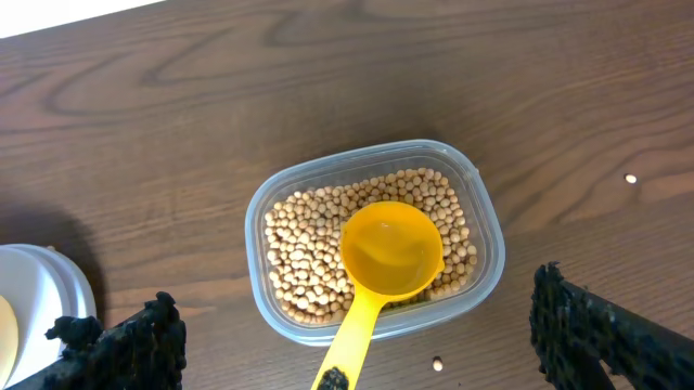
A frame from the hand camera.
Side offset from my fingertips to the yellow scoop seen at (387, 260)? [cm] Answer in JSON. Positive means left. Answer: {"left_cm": -2.8}
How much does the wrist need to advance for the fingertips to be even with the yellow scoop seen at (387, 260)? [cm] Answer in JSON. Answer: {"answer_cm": 11.9}
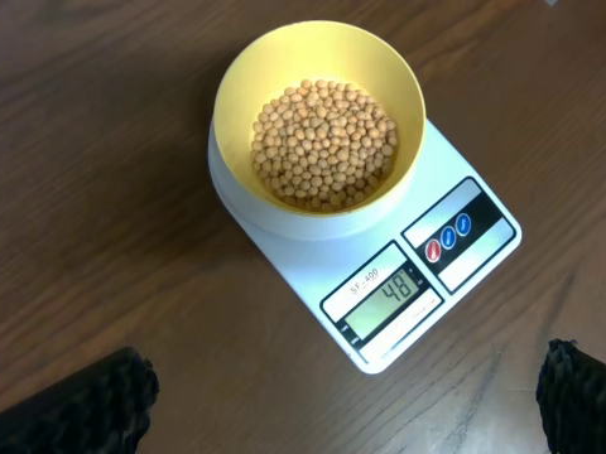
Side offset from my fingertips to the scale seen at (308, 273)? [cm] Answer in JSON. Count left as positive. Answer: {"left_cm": 2.6}
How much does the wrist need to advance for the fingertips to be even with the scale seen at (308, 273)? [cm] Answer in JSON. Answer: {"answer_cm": 16.0}
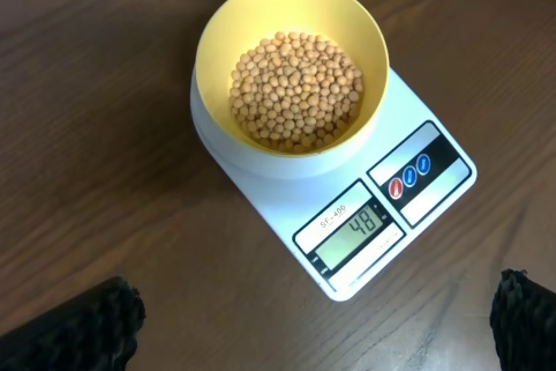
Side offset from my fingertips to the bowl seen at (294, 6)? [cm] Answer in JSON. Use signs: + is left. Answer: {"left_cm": 1.7}
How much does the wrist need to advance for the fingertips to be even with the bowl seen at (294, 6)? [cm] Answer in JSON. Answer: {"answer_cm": 20.9}
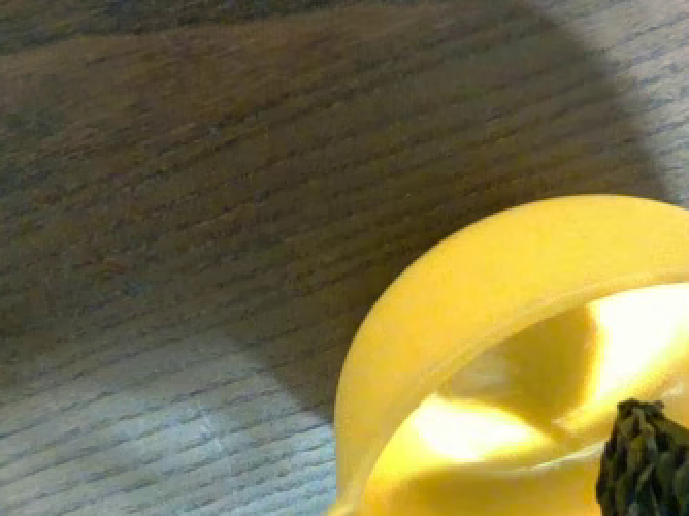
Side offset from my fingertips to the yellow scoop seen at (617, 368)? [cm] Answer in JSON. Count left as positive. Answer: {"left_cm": -5.0}
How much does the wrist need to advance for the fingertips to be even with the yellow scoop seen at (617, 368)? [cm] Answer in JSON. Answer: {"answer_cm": 1.0}
